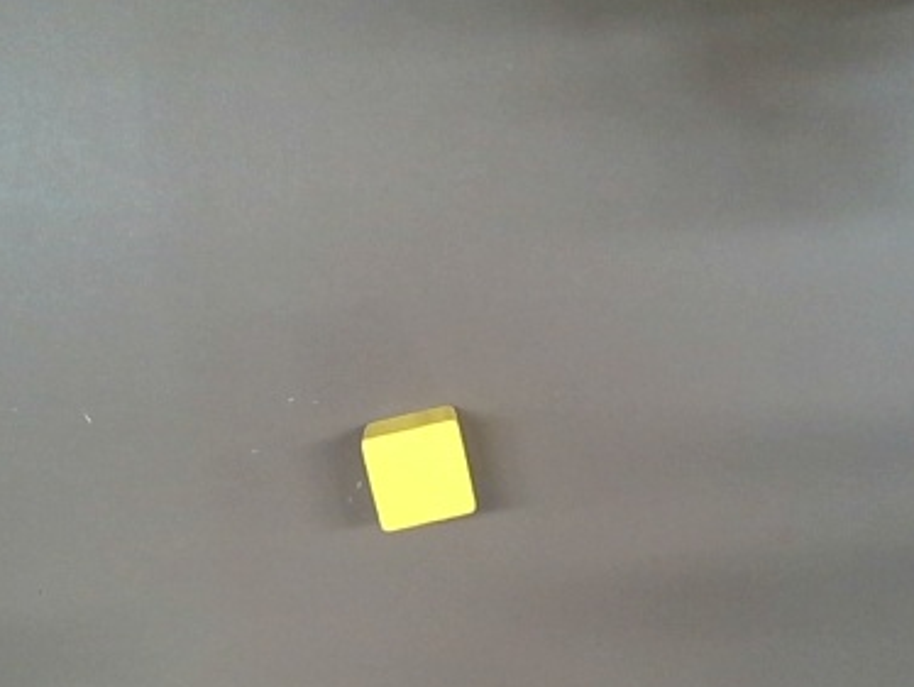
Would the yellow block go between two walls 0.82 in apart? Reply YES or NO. NO
